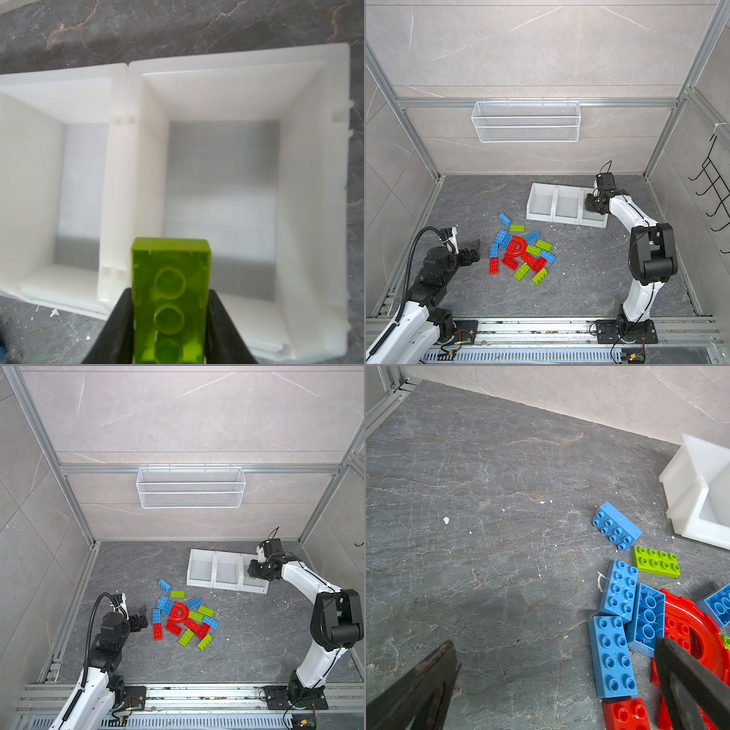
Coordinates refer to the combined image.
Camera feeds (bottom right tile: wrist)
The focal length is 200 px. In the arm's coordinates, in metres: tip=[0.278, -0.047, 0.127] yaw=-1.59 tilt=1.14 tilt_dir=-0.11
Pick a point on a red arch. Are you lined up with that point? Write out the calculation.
Red arch: at (686, 612)
Where the gripper would land if lowered vertically: (530, 683)
Offset right in the picture ≈ 0.182 m
Offset up in the picture ≈ 0.068 m
Picture right, in the arm's axes = (cos(yaw), sin(yaw)) = (cos(-1.59), sin(-1.59)) = (-0.019, -1.000)
Picture up, in the arm's axes = (-sin(yaw), cos(yaw)) = (1.000, -0.019)
Move = offset right · picture right + offset up · picture up = 0.182 · (-0.019, -1.000) + 0.068 · (1.000, -0.019) = (0.065, -0.183) m
New position = tip + move = (0.278, -0.047) + (0.065, -0.183) = (0.343, -0.230) m
Distance to move = √(0.065² + (-0.183)²) = 0.194 m
Lined up (within 0.02 m)? 0.194 ≥ 0.02, so no
